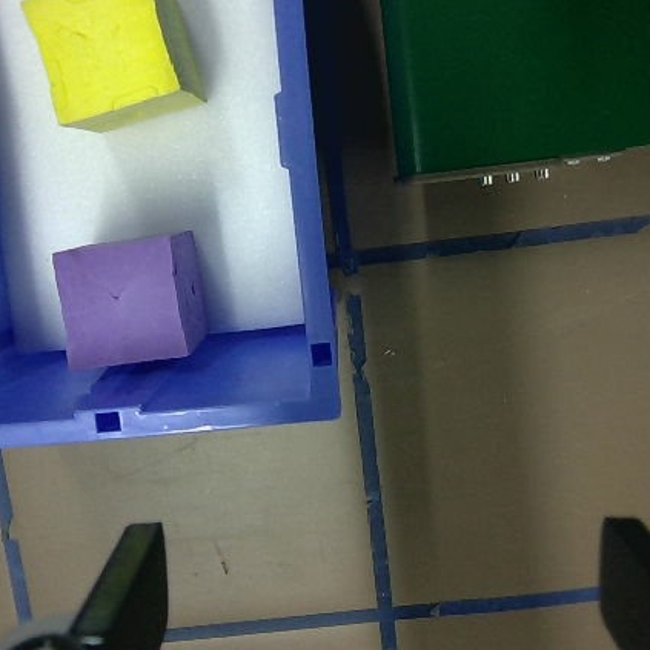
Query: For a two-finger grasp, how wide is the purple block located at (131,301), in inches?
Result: 2.8
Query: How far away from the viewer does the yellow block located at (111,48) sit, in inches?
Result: 12.9
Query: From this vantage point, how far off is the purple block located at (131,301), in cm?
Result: 34.7
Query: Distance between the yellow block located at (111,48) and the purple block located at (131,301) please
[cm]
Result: 11.9
